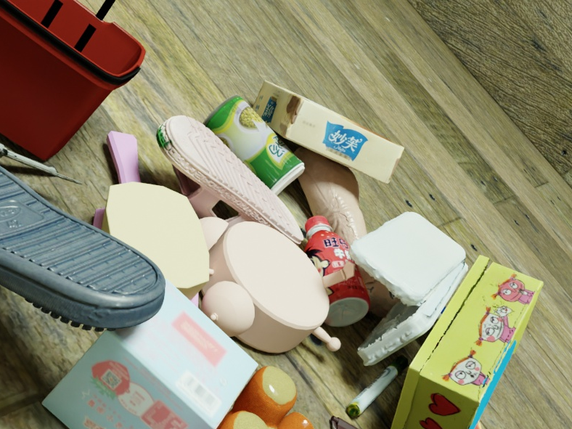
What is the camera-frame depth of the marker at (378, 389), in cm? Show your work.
Opposite edges: (406, 358), (348, 416)
Actual size across the line of sight: about 9.0 cm
Apparent size = sqrt((406 - 348)^2 + (416 - 358)^2) = 82 px
Focal length: about 670 px
Depth = focal length * actual size / apparent size = 670 * 9.0 / 82 = 73.5 cm
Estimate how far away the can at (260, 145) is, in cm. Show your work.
Opposite edges: (218, 106), (293, 181)
Actual size across the line of sight: about 13.0 cm
Apparent size = sqrt((293 - 218)^2 + (181 - 106)^2) = 106 px
Depth = focal length * actual size / apparent size = 670 * 13.0 / 106 = 82.2 cm
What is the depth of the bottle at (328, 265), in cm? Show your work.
Opposite edges: (318, 215), (348, 325)
Actual size across the line of sight: about 13.3 cm
Apparent size = sqrt((348 - 318)^2 + (325 - 215)^2) = 114 px
Depth = focal length * actual size / apparent size = 670 * 13.3 / 114 = 78.2 cm
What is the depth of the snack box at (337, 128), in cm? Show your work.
Opposite edges: (255, 98), (395, 166)
Actual size across the line of sight: about 21.0 cm
Apparent size = sqrt((395 - 255)^2 + (166 - 98)^2) = 156 px
Depth = focal length * actual size / apparent size = 670 * 21.0 / 156 = 90.2 cm
